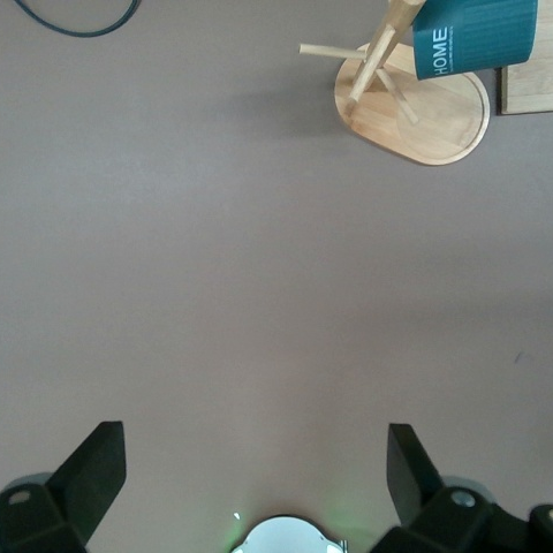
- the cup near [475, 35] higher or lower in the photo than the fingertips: Higher
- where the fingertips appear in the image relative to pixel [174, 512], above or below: Above
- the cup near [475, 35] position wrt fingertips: Right 16.9cm, then up 24.8cm, then forward 22.6cm
